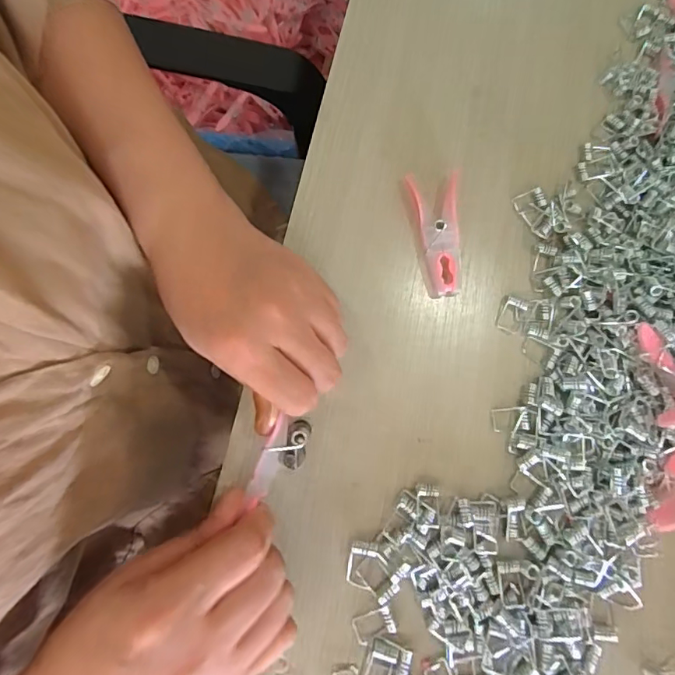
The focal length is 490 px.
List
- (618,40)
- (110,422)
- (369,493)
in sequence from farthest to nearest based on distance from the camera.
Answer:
(618,40) → (369,493) → (110,422)

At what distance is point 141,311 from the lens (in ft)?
0.977

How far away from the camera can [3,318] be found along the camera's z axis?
0.616 feet

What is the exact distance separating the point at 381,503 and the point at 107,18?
319 millimetres

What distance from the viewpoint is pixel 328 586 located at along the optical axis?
0.293 metres

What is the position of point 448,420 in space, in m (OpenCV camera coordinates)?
(0.069, 0.044, 0.305)

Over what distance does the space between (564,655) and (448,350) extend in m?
0.169

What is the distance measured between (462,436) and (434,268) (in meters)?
0.101

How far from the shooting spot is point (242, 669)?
0.821ft

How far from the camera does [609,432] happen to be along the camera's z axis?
30.1 centimetres

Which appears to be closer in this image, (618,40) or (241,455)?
(241,455)

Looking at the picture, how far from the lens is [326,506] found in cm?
29.4

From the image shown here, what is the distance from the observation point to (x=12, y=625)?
286 mm

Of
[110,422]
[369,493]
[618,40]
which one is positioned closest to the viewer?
[110,422]

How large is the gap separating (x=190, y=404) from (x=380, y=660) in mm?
184

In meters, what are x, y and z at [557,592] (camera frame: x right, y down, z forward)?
(0.122, 0.132, 0.294)

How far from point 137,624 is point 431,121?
30.3 centimetres

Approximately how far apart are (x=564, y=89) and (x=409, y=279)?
0.607 ft

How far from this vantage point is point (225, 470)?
0.291 meters

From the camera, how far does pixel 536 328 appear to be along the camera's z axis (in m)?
0.309

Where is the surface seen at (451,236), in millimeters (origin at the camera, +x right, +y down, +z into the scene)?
(73, -67, 300)

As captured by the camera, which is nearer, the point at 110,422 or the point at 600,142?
the point at 110,422
